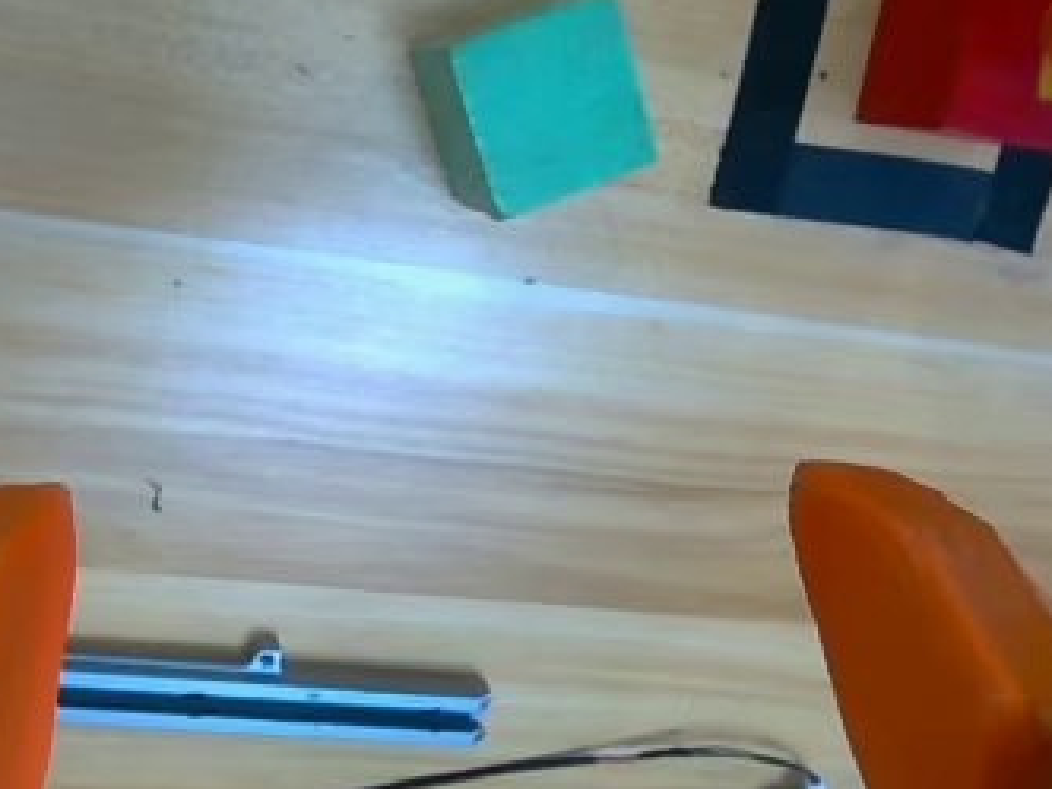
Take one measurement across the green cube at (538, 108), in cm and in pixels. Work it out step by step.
Physical size ≈ 4.1 cm
Edge pixels: (508, 16), (567, 193)
Size in the image = sqrt((567 - 508)^2 + (193 - 16)^2) = 187 px
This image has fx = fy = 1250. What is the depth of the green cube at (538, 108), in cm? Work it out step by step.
Distance from the camera = focal length * physical size / size in the image = 1250 * 4.1 / 187 = 27.4 cm
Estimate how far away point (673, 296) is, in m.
0.340
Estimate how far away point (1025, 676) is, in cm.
9.7
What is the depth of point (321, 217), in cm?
31.7
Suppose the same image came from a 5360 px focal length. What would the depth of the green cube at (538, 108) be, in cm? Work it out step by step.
Distance from the camera = focal length * physical size / size in the image = 5360 * 4.1 / 187 = 117.5 cm
